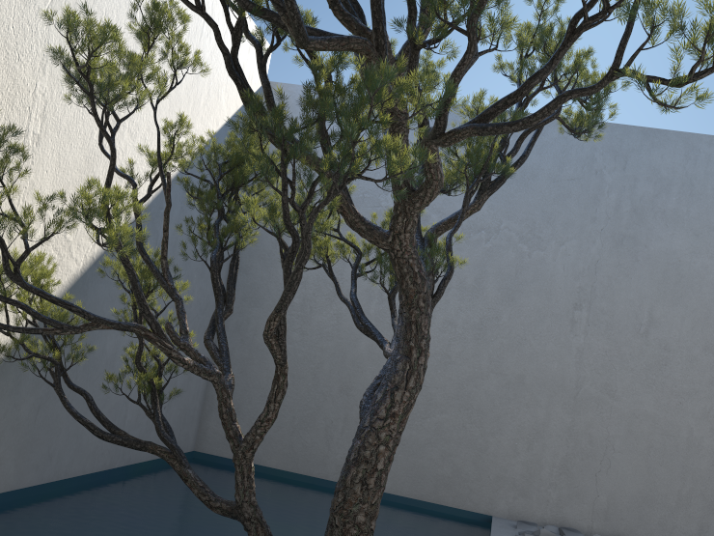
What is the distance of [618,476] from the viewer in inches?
219

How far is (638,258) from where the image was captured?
5.73 meters

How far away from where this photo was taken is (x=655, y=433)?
556cm

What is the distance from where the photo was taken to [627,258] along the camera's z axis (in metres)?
5.74

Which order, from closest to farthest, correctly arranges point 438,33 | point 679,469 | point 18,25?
point 438,33
point 18,25
point 679,469

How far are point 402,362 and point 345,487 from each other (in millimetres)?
469

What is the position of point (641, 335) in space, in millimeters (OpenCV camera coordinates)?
(1875, 447, 5658)

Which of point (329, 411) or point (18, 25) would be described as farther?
point (329, 411)

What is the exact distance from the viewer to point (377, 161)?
2.33m

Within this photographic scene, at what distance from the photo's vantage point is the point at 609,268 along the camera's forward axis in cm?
575

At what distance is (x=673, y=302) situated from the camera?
5.65 meters

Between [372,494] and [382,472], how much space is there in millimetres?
80

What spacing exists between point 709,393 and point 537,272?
1.34 metres

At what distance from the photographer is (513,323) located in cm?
581

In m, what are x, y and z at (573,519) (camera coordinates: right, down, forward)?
(1.42, 1.65, 5.57)

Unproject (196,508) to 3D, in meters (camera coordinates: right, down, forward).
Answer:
(-0.84, 1.25, 4.40)

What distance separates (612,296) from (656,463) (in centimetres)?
111

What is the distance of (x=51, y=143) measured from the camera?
12.2 feet

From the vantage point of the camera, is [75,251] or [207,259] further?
[207,259]

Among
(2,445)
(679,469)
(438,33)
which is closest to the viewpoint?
(438,33)

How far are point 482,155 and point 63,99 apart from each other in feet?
6.12

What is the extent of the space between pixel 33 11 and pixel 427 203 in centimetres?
182

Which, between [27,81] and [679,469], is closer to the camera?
[27,81]
